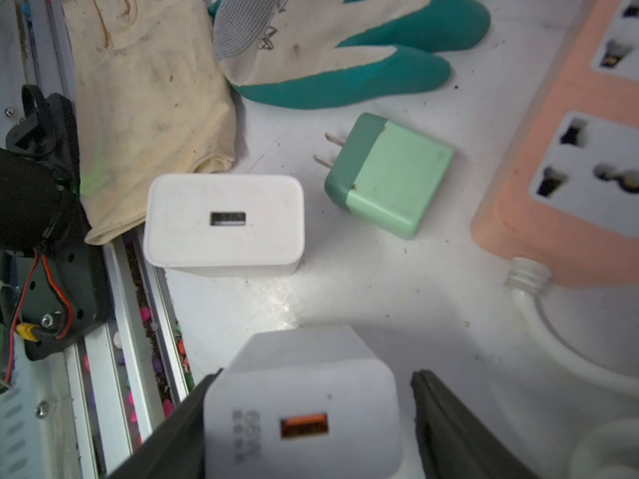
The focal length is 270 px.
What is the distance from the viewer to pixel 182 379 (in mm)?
176

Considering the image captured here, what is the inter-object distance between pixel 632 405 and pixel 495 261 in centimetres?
6.4

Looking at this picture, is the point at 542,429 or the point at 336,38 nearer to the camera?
the point at 542,429

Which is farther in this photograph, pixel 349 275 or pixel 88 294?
pixel 88 294

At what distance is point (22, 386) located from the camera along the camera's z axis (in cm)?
18.9

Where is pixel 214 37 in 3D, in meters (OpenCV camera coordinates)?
(-0.068, -0.121, 0.170)

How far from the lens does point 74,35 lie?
0.23m

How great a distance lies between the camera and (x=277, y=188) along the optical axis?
97 mm

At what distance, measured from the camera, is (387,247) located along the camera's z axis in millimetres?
137

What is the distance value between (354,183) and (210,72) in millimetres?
128

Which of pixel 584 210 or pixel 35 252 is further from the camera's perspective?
pixel 35 252

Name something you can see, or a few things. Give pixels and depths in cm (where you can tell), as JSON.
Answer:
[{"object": "white plug", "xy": [302, 398]}, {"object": "green-and-white glove", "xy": [336, 54], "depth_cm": 13.6}, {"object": "white charger", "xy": [223, 224], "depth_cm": 9.3}, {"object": "green charger", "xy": [389, 176], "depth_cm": 11.6}, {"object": "cloth", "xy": [153, 104], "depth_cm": 19.3}]

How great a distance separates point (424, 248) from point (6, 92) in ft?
1.37

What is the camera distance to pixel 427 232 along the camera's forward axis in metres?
0.13

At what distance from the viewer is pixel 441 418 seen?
0.08m

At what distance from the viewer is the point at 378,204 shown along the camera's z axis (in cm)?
11.5

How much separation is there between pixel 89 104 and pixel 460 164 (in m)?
0.28

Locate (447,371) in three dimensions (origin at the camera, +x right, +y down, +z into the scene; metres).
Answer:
(0.057, 0.055, 0.121)
